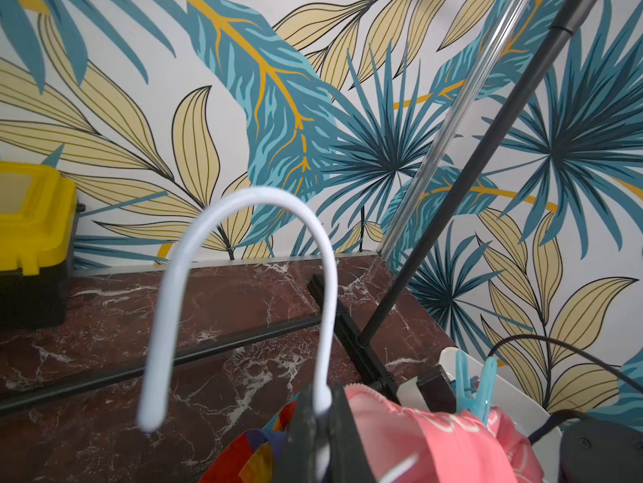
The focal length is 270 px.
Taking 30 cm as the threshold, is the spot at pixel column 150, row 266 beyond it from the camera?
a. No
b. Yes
b
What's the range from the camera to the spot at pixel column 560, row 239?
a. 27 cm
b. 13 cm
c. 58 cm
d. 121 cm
c
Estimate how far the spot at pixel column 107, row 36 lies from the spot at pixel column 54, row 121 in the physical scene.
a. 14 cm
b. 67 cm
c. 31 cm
a
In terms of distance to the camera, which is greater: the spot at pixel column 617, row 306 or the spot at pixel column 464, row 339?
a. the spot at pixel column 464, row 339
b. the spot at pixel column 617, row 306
a
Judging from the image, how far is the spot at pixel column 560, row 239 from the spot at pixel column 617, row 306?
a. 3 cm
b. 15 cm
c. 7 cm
b
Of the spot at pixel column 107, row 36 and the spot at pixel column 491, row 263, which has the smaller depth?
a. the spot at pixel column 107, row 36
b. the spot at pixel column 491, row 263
a
